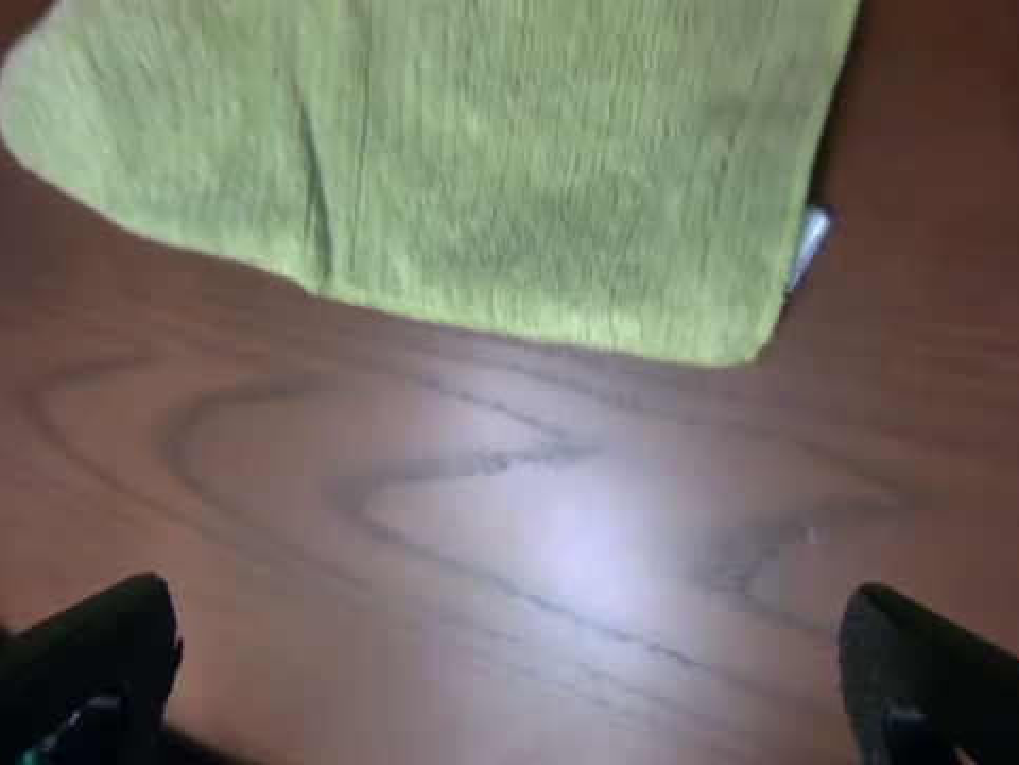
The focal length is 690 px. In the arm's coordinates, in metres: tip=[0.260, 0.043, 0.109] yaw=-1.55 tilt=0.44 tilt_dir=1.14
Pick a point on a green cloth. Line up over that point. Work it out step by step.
Green cloth: pixel (504, 166)
Where the gripper would land: (662, 407)
Error right in the image: about -0.052 m
Error up in the image: about 0.069 m
Image right, in the arm's axes = (cos(yaw), sin(yaw)) = (cos(-1.55), sin(-1.55)) = (0.021, -1.000)
Image up, in the arm's axes = (-sin(yaw), cos(yaw)) = (1.000, 0.021)
Move = error right * image right + error up * image up = -0.052 * (0.021, -1.000) + 0.069 * (1.000, 0.021) = (0.068, 0.053) m
New position = tip + move = (0.260, 0.043) + (0.068, 0.053) = (0.328, 0.096) m
Length of the move = sqrt(0.068^2 + 0.053^2) = 0.086 m
Lined up to begin with (within 0.02 m)? 0.086 >= 0.02, so no
